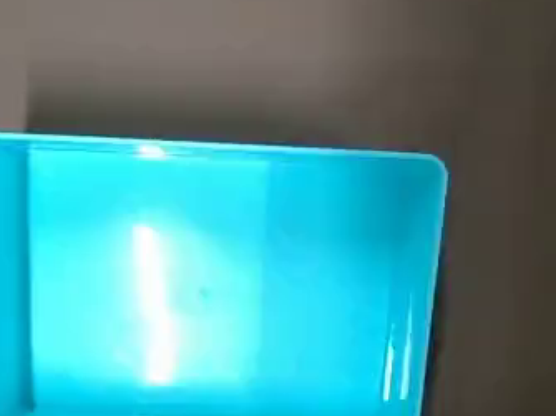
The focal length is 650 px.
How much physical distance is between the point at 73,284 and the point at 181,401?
13.3 centimetres

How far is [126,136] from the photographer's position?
0.508 m

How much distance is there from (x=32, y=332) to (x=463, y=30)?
415 mm

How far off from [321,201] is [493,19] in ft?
0.603

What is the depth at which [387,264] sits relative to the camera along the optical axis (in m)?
0.513

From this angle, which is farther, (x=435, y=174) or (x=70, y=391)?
(x=70, y=391)

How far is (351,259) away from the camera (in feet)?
1.684

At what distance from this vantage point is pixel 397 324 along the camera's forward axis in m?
0.497

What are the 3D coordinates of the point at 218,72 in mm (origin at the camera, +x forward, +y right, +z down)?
(503, -46, -103)

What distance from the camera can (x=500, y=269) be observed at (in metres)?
0.515

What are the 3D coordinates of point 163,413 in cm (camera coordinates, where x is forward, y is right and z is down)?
(52.4, -9.7, 17.4)

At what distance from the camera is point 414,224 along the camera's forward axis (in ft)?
1.554

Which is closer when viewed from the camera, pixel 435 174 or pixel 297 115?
pixel 435 174

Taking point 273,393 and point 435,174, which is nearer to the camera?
point 435,174

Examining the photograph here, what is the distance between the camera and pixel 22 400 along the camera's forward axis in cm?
51.5

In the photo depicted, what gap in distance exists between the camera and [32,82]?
504 mm

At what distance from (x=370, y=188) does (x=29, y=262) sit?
28.2 cm

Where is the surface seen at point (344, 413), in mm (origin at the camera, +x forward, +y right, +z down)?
(523, 55, 171)

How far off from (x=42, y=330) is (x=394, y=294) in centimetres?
29.0

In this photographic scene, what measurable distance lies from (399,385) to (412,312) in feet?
0.205

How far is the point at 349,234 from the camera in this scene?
0.512 metres
